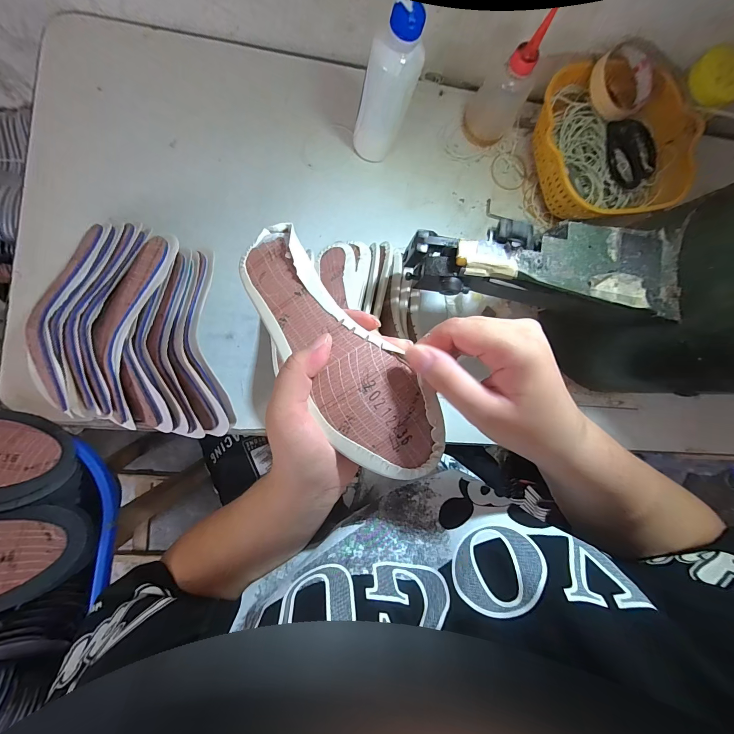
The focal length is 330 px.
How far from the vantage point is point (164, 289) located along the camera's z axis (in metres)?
0.38

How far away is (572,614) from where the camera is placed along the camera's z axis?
17.4 centimetres

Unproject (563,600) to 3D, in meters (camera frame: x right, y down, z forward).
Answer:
(0.106, 0.127, 0.179)

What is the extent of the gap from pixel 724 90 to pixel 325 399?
643mm

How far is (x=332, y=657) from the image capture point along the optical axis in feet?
0.60

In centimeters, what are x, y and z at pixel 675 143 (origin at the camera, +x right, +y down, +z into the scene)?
(41.4, -30.0, 44.4)

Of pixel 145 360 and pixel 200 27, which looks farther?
pixel 200 27

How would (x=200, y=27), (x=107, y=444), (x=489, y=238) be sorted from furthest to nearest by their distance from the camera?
(x=107, y=444), (x=200, y=27), (x=489, y=238)

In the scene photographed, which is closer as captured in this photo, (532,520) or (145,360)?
(532,520)

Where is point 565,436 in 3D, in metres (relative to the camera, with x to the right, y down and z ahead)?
(0.125, 0.043, 0.208)

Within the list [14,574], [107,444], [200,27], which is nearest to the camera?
[14,574]

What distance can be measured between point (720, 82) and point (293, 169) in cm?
55.3

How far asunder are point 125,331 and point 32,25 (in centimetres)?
43.3

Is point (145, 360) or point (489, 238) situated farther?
point (145, 360)

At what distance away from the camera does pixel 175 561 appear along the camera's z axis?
0.29 metres

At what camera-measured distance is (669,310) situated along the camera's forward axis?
0.31 m

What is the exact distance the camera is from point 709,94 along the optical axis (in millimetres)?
426

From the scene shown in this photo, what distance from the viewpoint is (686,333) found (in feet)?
1.04

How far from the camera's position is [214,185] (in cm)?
43.0

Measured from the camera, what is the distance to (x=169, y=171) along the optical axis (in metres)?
0.43

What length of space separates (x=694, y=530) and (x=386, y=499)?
241 millimetres

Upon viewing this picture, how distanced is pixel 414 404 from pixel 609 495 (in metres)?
0.16

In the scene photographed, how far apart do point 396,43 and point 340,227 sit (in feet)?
0.64
